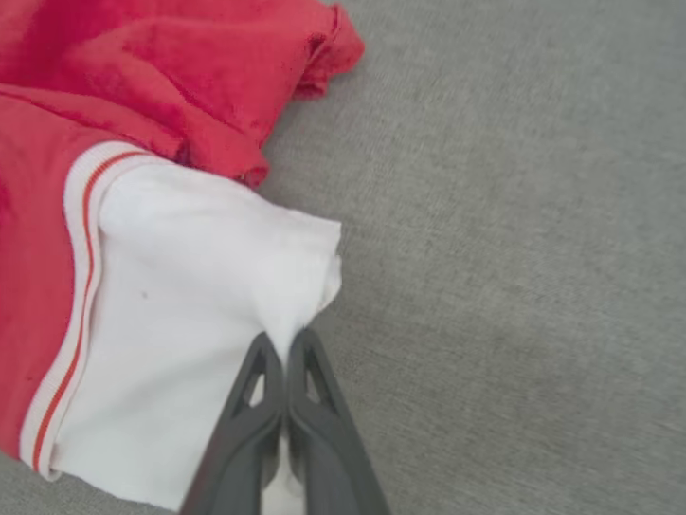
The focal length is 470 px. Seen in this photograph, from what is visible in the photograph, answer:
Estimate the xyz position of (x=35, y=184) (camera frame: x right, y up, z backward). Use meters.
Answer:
(-0.106, 0.026, -0.151)

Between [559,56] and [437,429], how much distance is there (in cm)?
16.0

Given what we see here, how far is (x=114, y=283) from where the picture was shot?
138 mm

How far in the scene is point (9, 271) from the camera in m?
0.162

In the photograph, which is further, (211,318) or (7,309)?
(7,309)

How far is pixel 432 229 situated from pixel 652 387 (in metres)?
0.091

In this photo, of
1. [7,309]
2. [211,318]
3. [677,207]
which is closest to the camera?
[211,318]

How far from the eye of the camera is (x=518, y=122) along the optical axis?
0.660 ft

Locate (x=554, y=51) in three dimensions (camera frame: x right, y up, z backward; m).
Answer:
(0.088, 0.086, -0.212)

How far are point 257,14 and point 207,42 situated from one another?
0.093 ft

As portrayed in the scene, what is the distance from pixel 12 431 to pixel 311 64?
17.4cm

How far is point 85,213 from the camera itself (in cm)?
13.4

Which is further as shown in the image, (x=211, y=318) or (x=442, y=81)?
(x=442, y=81)

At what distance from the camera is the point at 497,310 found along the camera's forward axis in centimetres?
18.0

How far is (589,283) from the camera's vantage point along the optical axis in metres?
0.184

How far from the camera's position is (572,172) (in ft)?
0.642

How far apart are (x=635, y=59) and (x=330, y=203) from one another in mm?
142

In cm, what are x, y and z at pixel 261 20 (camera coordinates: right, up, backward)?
(-3.2, 9.2, -18.1)

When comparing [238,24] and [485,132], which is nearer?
[238,24]

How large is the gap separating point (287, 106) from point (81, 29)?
0.297 feet

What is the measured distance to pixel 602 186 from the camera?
19.5cm

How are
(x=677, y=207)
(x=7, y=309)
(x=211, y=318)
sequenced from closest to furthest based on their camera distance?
(x=211, y=318), (x=7, y=309), (x=677, y=207)

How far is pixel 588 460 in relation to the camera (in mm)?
170
